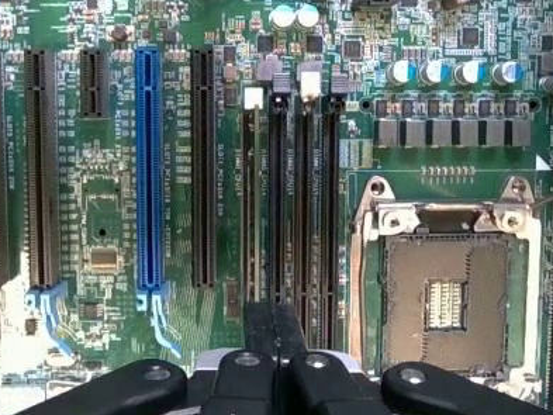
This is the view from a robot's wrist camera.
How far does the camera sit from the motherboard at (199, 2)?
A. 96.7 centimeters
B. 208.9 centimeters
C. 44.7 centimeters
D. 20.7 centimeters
D
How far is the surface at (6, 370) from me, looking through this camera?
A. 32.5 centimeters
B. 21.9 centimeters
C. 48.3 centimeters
B
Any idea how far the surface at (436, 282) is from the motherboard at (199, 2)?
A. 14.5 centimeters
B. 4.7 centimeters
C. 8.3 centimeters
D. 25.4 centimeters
A
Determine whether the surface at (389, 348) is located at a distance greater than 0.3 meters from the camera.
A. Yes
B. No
B
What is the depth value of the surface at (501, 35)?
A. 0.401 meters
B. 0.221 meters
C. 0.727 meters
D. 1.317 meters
B
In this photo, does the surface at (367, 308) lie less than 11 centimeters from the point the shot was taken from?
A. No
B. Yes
A
